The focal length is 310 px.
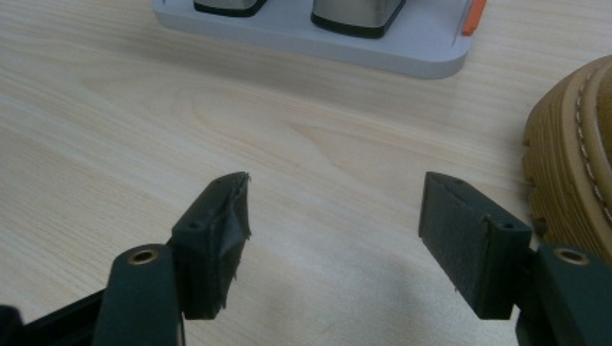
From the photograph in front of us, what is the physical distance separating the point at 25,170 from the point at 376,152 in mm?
193

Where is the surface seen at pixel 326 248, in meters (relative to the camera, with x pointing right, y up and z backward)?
(0.009, -0.032, -0.133)

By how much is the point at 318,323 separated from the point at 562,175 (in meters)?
0.10

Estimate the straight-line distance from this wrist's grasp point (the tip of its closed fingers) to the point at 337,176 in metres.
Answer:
0.04

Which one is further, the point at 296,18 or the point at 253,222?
the point at 296,18

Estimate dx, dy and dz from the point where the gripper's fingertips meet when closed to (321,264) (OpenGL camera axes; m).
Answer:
(-0.002, -0.031, -0.017)

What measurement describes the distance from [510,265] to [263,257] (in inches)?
3.63

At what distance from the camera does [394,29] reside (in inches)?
7.74

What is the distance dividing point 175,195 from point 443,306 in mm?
129

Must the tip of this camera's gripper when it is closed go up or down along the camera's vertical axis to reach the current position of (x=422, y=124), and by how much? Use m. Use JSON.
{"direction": "up", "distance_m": 0.032}

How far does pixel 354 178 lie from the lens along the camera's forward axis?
15.2 centimetres

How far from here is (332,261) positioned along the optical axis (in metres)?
0.13

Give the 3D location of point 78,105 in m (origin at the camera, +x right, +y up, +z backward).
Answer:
(-0.147, 0.043, -0.201)

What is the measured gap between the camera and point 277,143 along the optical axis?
0.17 meters

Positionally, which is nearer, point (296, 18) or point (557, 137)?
point (557, 137)

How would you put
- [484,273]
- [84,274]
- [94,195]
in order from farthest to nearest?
1. [94,195]
2. [84,274]
3. [484,273]

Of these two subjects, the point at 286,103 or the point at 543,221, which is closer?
the point at 543,221

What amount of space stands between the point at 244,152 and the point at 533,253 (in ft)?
0.43

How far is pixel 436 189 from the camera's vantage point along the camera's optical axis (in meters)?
0.09

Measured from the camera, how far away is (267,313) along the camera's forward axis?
0.12 metres

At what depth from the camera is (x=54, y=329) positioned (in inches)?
2.18

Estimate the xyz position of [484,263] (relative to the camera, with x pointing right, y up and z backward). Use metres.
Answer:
(0.040, -0.020, -0.069)

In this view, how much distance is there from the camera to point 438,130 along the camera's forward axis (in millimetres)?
163

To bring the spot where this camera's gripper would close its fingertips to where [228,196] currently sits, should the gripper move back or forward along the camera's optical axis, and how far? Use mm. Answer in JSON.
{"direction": "back", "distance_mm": 32}

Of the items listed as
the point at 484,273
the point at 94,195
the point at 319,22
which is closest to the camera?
the point at 484,273

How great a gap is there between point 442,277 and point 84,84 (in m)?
0.25

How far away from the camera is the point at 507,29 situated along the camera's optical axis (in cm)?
20.5
